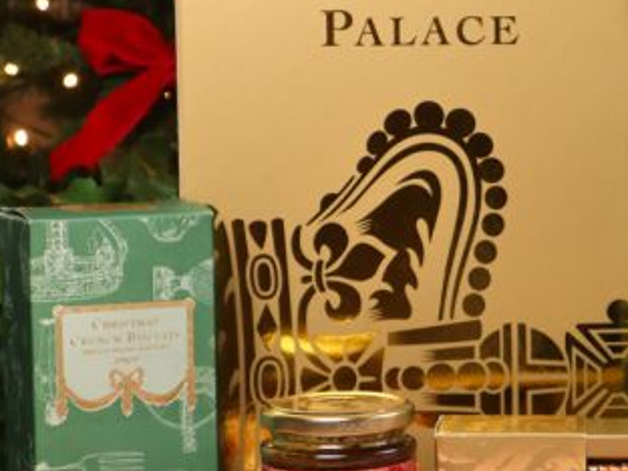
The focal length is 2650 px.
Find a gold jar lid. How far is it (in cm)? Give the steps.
Pixel: (337, 415)
Endpoints: (260, 417), (411, 411)
Span in pixels = √((411 - 260)² + (417 - 411)²) = 151 px
Real span ≈ 6.5 cm
Distance = focal length · real span / span in pixels = 2650 · 6.5 / 151 = 114.1 cm
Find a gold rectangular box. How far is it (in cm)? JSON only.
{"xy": [417, 164], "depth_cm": 127.1}
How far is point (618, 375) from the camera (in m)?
1.289
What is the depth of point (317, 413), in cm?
113.6
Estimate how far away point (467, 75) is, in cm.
127.7
